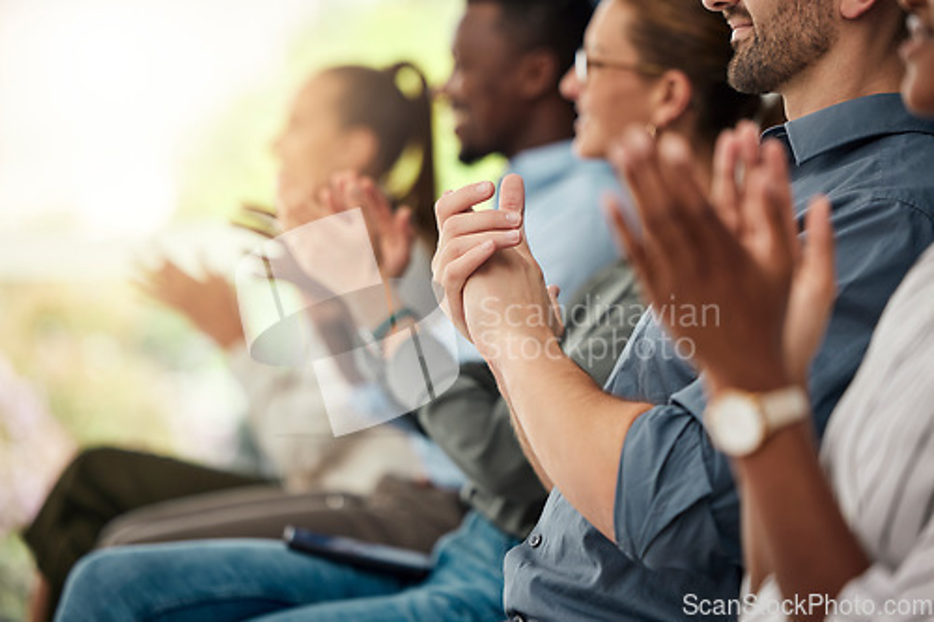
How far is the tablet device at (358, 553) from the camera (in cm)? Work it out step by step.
Edges: (282, 536), (432, 570)
Real span ≈ 18.9 cm
Span in the image = √((432 - 282)² + (570 - 536)²) = 154 px
Focal length ≈ 2540 px
Distance = focal length × real span / span in the image = 2540 × 18.9 / 154 = 311.7 cm
